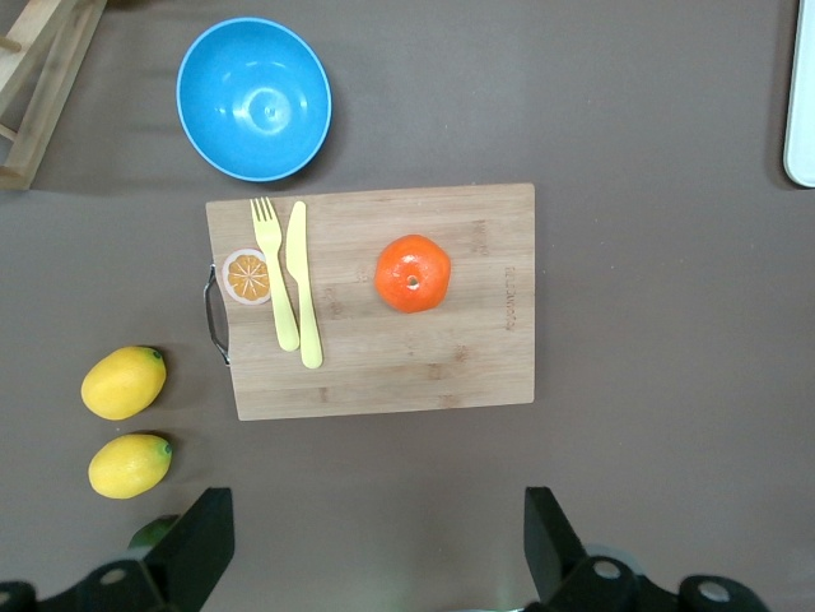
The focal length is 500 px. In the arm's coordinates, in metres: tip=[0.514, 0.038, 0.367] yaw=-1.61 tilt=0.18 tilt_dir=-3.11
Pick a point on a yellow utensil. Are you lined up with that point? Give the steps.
Yellow utensil: pixel (268, 226)
Going straight down, the gripper lands at: (395, 289)
Offset right in the image ≈ -0.126 m
Offset up in the image ≈ 0.058 m
Image right, in the arm's axes = (cos(yaw), sin(yaw)) = (cos(-1.61), sin(-1.61)) = (-0.039, -0.999)
Image up, in the arm's axes = (-sin(yaw), cos(yaw)) = (0.999, -0.039)
Move = offset right × image right + offset up × image up = -0.126 × (-0.039, -0.999) + 0.058 × (0.999, -0.039) = (0.063, 0.124) m
Target = tip + move = (0.514, 0.038) + (0.063, 0.124) = (0.577, 0.162) m
Distance to move = √(0.063² + 0.124²) = 0.139 m
Lined up (within 0.02 m)? 0.139 ≥ 0.02, so no
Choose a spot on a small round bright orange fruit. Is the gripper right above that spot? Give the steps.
Small round bright orange fruit: pixel (411, 279)
Going straight down, the gripper lands at: (395, 289)
Offset right in the image ≈ 0.016 m
Offset up in the image ≈ 0.010 m
Image right, in the arm's axes = (cos(yaw), sin(yaw)) = (cos(-1.61), sin(-1.61)) = (-0.039, -0.999)
Image up, in the arm's axes = (-sin(yaw), cos(yaw)) = (0.999, -0.039)
Move = offset right × image right + offset up × image up = 0.016 × (-0.039, -0.999) + 0.010 × (0.999, -0.039) = (0.009, -0.016) m
Target = tip + move = (0.514, 0.038) + (0.009, -0.016) = (0.523, 0.022) m
Distance to move = √(0.009² + (-0.016)²) = 0.018 m
Lined up (within 0.02 m)? 0.018 < 0.02, so yes
